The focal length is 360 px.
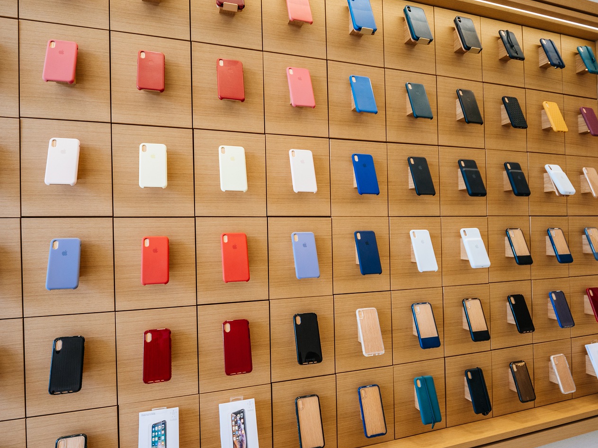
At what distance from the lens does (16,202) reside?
4.46 feet

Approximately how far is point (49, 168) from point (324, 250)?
3.75 feet

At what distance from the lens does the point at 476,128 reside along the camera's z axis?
2035 millimetres

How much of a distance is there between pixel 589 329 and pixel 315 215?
1.96m

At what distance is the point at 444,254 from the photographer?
189 centimetres

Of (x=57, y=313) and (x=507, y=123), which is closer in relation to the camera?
(x=57, y=313)

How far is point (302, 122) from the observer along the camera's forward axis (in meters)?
1.72

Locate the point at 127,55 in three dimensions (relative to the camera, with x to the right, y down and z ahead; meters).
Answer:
(-0.71, -0.69, 1.52)

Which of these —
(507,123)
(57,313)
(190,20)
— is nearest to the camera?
(57,313)

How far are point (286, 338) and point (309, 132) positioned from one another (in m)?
0.97

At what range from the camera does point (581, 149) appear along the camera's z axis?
7.55ft

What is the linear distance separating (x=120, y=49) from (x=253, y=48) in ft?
1.84

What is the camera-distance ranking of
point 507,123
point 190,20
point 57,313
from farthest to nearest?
1. point 507,123
2. point 190,20
3. point 57,313

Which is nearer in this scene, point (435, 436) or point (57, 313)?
point (57, 313)

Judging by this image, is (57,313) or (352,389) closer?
(57,313)

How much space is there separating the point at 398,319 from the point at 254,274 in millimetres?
772

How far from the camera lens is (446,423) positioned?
5.95ft

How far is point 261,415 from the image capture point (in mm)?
1539

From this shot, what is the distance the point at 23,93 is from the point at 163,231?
2.36 ft

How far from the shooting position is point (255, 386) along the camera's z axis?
1.55 metres

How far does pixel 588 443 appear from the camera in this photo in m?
2.08

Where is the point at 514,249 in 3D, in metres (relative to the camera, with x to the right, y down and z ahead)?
(1.18, 0.14, 1.94)

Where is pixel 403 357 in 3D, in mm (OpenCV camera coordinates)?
(528, 677, 1765)
